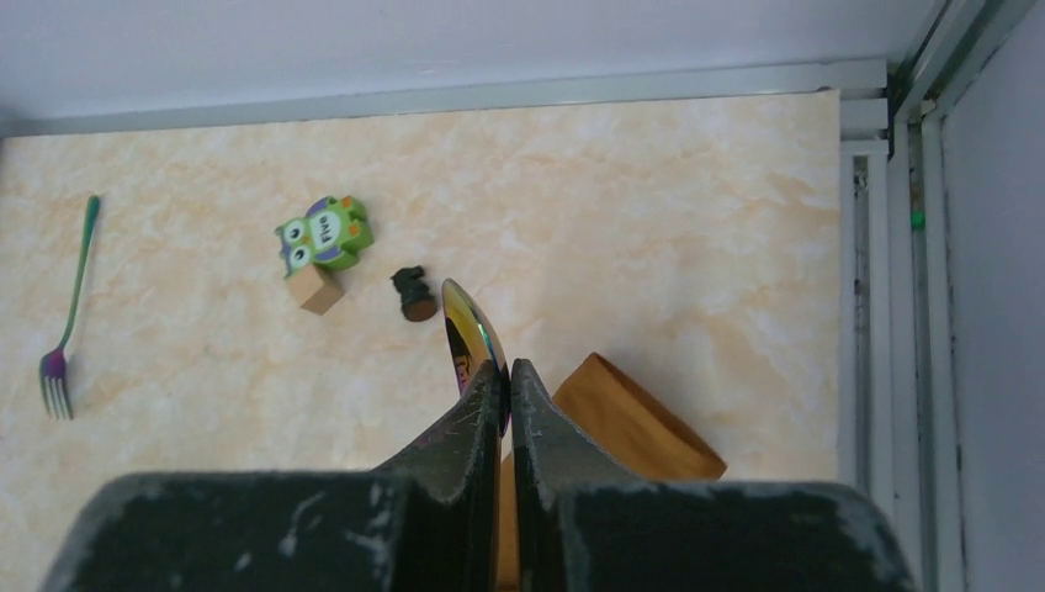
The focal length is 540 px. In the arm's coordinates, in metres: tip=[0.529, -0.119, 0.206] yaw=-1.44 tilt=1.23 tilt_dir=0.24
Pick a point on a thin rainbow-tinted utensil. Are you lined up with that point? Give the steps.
Thin rainbow-tinted utensil: at (468, 336)
Spot straight below the gripper: (602, 436)
Offset right in the picture ~ -0.013 m
Offset up in the picture ~ 0.012 m
Picture right, in the arm's axes = (cos(yaw), sin(yaw)) = (cos(-1.44), sin(-1.44)) = (0.130, -0.991)
Picture up, in the arm's axes = (-sin(yaw), cos(yaw)) = (0.991, 0.130)
Move = offset right * picture right + offset up * picture up = -0.013 * (0.130, -0.991) + 0.012 * (0.991, 0.130) = (0.010, 0.014) m
Goal = tip + move = (0.529, -0.119) + (0.010, 0.014) = (0.539, -0.105) m
Distance to move = sqrt(0.010**2 + 0.014**2) = 0.017 m
Lined up (within 0.02 m)? 0.017 < 0.02, so yes
